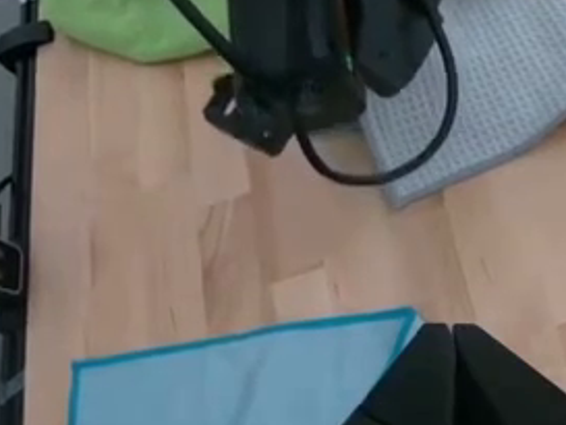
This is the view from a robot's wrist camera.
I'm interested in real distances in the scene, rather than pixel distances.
Prompt: Can you measure pixel 461,237 to pixel 17,388?
Response: 345 millimeters

Prompt: If I'm looking through this camera, how far away is pixel 488,154?
Response: 459 millimeters

Prompt: Now find how far pixel 488,154 is from pixel 127,330.
Response: 291 millimeters

